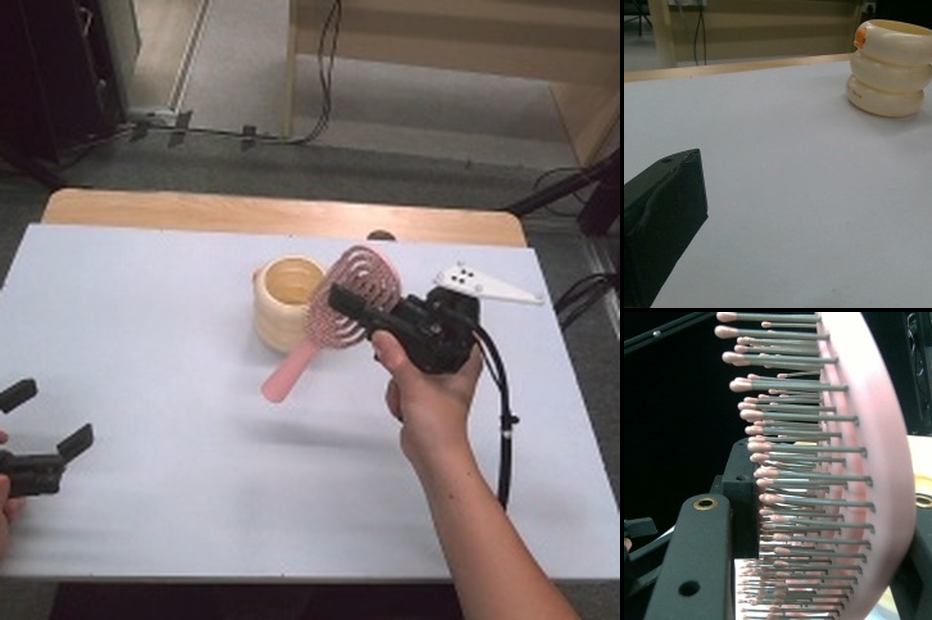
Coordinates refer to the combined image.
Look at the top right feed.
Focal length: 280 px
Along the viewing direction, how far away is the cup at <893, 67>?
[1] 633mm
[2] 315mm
2
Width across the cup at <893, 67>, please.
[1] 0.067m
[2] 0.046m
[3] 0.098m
3
